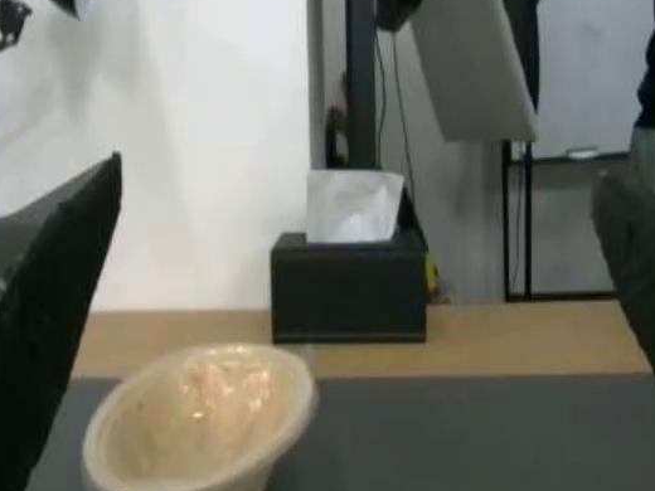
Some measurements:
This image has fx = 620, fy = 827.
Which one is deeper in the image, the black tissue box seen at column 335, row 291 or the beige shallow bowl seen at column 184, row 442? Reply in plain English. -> For the beige shallow bowl seen at column 184, row 442 versus the black tissue box seen at column 335, row 291, the deeper object is the black tissue box.
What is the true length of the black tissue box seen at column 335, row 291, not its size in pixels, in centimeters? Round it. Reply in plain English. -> Along its longest axis, the black tissue box seen at column 335, row 291 measures 20 cm.
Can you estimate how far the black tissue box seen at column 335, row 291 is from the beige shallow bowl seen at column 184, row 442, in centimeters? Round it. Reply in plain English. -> The real-world distance between the beige shallow bowl seen at column 184, row 442 and the black tissue box seen at column 335, row 291 is approximately 33 cm.
